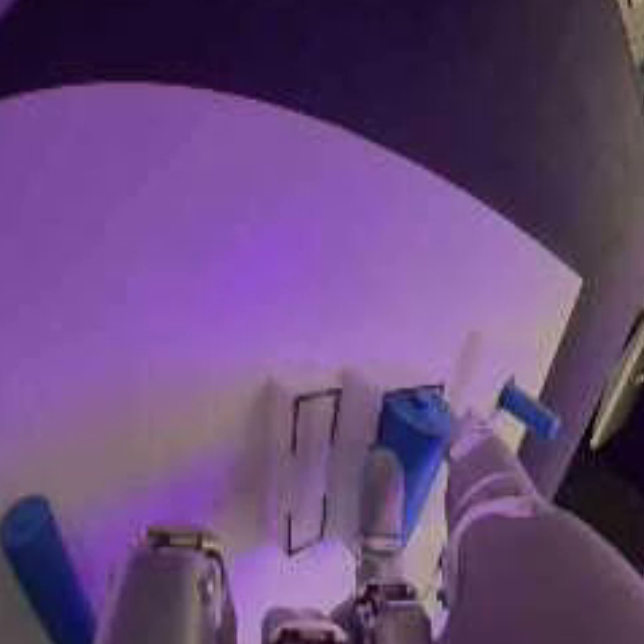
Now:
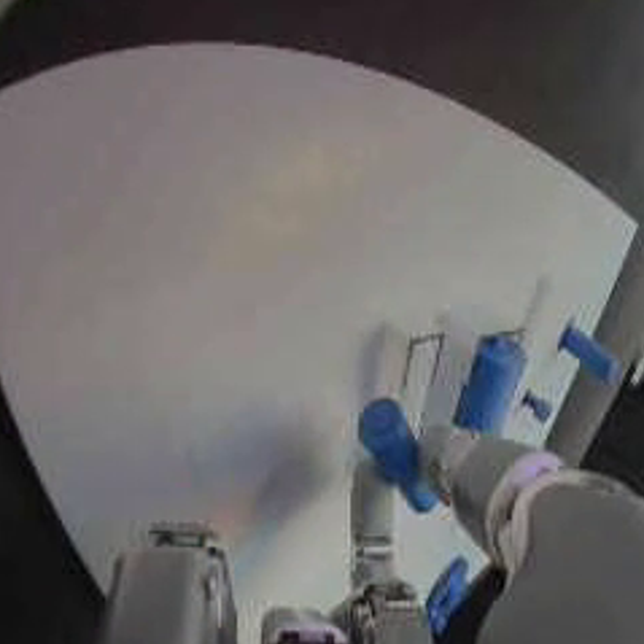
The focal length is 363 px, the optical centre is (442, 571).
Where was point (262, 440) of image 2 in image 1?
[133, 507]
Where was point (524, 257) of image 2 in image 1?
[446, 306]
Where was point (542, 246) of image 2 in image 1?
[469, 295]
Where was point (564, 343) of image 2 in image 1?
[502, 402]
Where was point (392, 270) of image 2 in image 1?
[277, 318]
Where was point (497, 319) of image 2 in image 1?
[408, 372]
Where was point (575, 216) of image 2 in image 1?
[507, 265]
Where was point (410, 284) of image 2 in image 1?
[302, 333]
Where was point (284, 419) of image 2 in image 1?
[156, 483]
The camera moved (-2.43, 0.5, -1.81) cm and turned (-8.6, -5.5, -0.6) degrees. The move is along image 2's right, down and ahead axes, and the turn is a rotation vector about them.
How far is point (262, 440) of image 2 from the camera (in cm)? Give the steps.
Same point in image 1: (133, 507)
Lens distortion: too large to triangulate
Depth by eye ~ 10.7 cm
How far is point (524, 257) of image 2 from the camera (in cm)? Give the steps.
Same point in image 1: (446, 306)
Lens distortion: too large to triangulate
Depth by eye ~ 15.5 cm
